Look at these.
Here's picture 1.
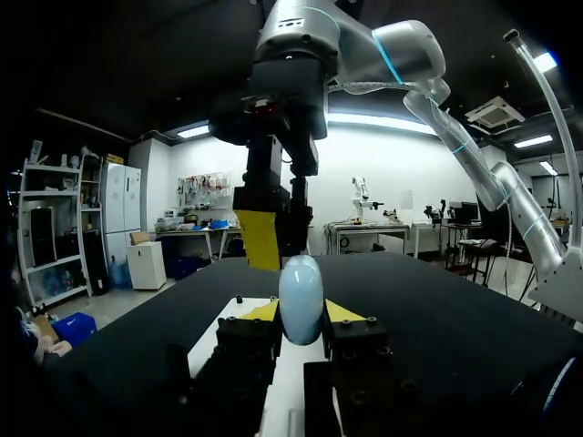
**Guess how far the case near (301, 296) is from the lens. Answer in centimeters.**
9.5 cm.

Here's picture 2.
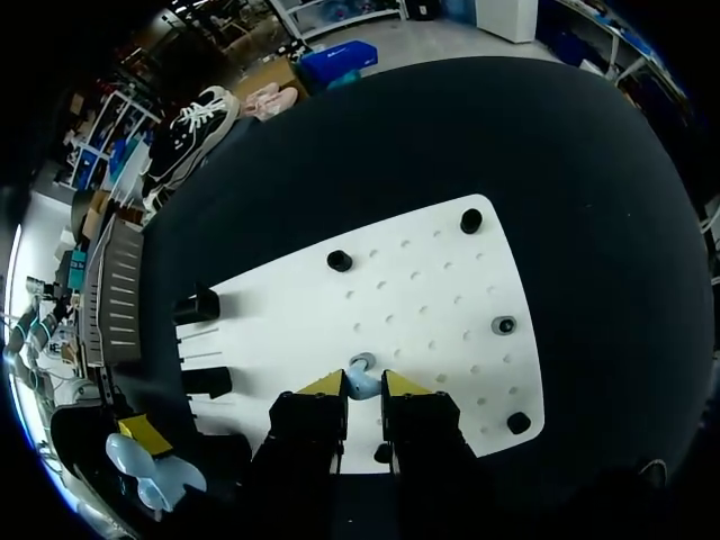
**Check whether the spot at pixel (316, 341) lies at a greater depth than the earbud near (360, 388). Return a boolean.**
True

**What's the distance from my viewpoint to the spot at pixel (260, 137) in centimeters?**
20.9 cm.

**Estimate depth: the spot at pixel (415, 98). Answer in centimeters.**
16.2 cm.

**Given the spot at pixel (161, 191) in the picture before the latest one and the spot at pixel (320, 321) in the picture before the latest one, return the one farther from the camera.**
The spot at pixel (161, 191) in the picture before the latest one.

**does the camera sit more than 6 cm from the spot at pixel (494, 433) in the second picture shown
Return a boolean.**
True

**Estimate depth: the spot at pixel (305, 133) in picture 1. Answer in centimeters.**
14.0 cm.

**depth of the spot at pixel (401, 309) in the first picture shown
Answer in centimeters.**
26.4 cm.

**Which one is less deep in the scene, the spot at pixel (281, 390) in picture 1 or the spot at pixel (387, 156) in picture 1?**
The spot at pixel (281, 390) in picture 1.

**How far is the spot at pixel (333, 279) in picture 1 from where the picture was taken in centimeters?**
43.9 cm.

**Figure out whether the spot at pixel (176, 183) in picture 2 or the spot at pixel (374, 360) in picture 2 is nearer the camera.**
The spot at pixel (374, 360) in picture 2.

